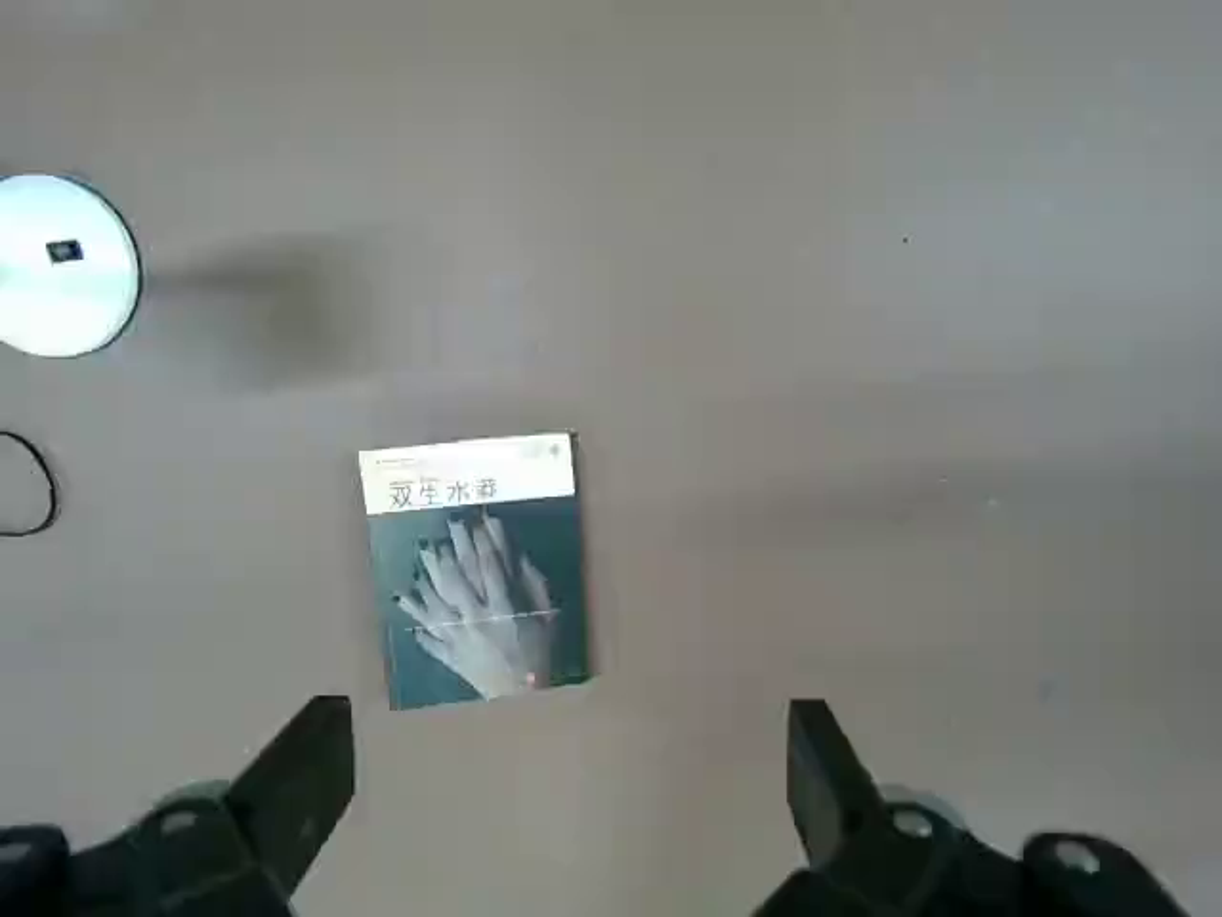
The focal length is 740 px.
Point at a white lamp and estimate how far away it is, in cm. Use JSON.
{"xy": [69, 258], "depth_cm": 56.2}
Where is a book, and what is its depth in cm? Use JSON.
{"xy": [478, 553], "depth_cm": 59.5}
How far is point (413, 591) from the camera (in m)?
0.590
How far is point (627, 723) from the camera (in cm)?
63.8
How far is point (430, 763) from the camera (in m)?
0.649
